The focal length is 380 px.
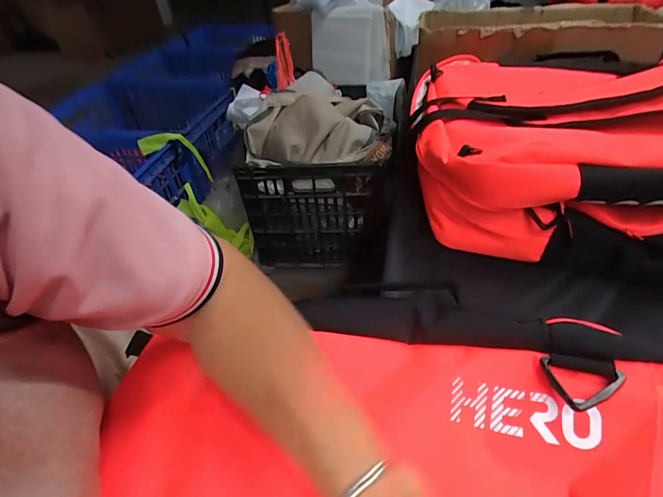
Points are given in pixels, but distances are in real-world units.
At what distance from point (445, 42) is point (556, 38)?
188 mm

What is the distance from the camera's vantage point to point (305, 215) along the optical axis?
81.7cm

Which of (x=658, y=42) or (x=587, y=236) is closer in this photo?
(x=587, y=236)

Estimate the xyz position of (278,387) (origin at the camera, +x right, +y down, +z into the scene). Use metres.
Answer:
(-0.035, 0.091, 0.249)

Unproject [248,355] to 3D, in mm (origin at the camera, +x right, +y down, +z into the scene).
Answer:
(-60, 77, 272)

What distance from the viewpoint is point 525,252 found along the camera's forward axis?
42.8cm

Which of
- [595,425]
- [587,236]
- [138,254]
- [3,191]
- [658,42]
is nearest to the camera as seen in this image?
[3,191]

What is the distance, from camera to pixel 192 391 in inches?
12.32

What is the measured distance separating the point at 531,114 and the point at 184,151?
124.5 cm

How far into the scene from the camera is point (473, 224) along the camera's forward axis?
433mm

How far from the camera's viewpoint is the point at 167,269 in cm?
23.6

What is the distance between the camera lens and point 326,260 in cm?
91.3

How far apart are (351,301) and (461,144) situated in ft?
0.69

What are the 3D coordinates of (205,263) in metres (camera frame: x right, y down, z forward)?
(-0.087, 0.010, 0.259)

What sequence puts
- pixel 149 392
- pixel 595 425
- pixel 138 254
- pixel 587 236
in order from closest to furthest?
1. pixel 138 254
2. pixel 595 425
3. pixel 149 392
4. pixel 587 236

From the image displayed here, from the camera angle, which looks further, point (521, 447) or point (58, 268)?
point (521, 447)

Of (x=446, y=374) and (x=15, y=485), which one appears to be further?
(x=446, y=374)

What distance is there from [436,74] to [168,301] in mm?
544

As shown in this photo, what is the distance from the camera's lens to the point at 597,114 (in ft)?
1.55

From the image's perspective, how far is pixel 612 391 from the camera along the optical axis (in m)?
0.25

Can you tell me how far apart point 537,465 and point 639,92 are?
0.47 metres

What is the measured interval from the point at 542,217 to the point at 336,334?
256mm

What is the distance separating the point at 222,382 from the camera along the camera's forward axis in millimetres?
278
